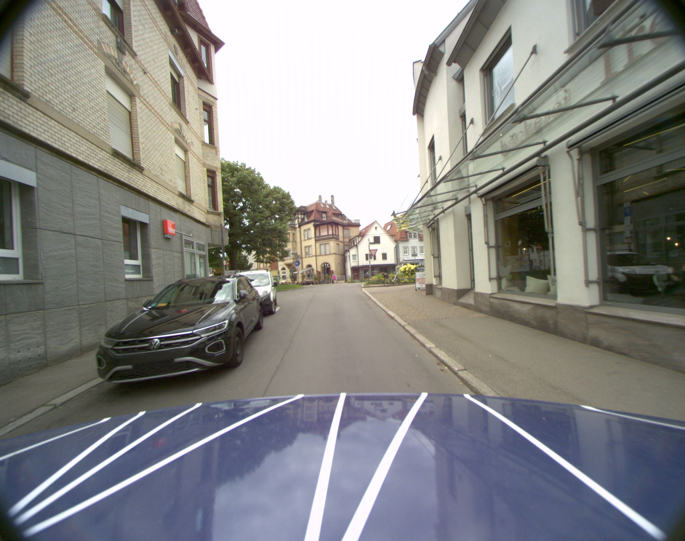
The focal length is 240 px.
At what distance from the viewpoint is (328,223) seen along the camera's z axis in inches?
1677

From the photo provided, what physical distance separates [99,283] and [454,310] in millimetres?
9479

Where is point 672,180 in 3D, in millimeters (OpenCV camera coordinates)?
(13687, -3868, 10007)

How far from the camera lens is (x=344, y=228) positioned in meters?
47.1

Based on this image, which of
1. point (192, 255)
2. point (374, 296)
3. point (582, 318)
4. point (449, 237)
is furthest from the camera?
point (374, 296)

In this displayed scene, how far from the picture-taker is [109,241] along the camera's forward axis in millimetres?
5822

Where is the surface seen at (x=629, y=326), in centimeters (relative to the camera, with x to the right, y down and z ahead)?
(379, 71, 320)

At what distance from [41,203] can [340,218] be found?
137 ft

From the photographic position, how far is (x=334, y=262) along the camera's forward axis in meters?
42.4

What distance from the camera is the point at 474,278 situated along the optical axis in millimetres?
6730

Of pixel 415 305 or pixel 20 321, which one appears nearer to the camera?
pixel 20 321

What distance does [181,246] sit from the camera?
8.95m

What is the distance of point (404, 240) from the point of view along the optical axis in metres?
41.9

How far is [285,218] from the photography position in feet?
96.7

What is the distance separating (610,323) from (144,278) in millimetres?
10394

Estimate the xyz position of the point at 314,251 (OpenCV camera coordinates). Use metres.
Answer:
(-5.37, -4.01, 44.52)

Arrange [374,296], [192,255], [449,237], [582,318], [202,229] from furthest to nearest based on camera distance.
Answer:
[374,296]
[202,229]
[192,255]
[449,237]
[582,318]

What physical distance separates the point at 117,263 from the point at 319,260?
38023mm

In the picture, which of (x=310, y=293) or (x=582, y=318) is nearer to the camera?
(x=582, y=318)

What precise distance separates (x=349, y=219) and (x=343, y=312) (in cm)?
4394

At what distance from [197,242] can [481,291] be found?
35.9 ft

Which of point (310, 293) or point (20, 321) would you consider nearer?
point (20, 321)

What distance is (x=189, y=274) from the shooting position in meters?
10.8
